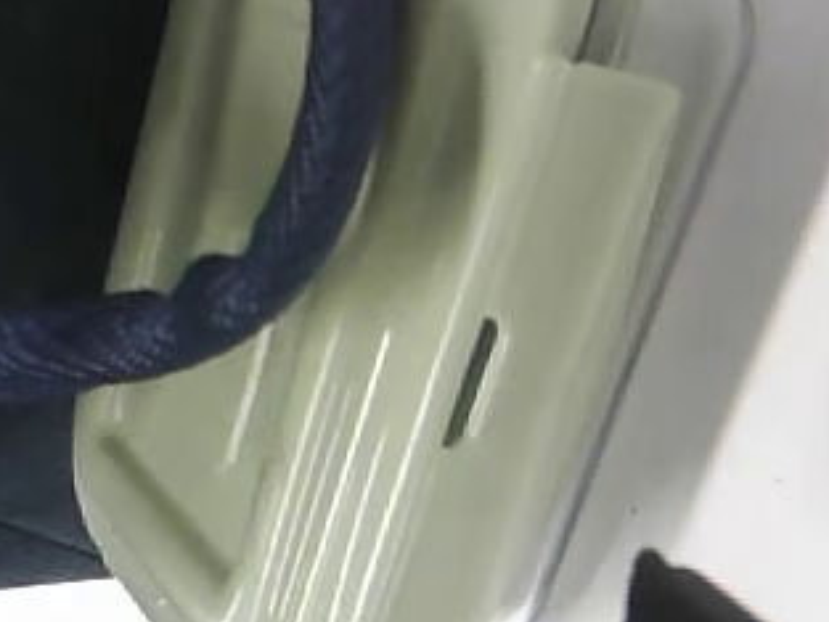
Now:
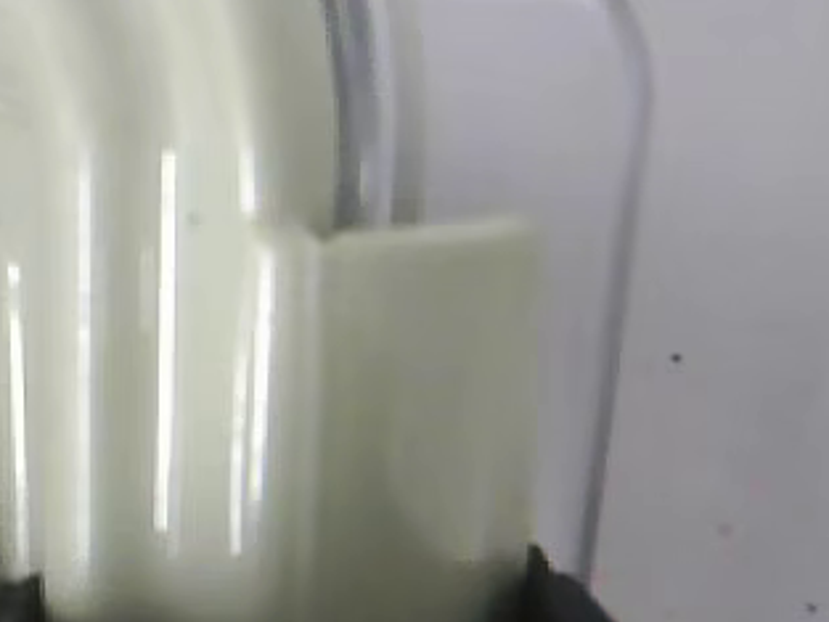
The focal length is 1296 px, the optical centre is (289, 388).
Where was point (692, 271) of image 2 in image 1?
out of view
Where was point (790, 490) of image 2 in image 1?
out of view
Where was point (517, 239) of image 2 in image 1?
moved
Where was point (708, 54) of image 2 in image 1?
out of view
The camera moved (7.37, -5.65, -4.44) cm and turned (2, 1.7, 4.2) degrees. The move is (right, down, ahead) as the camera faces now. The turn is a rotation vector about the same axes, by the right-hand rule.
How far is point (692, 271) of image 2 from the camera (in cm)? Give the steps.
Same point in image 1: out of view, so can't triangulate
Depth by eye ≈ 16.0 cm
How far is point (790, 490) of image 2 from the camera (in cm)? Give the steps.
Same point in image 1: out of view, so can't triangulate
Depth by eye ≈ 14.9 cm
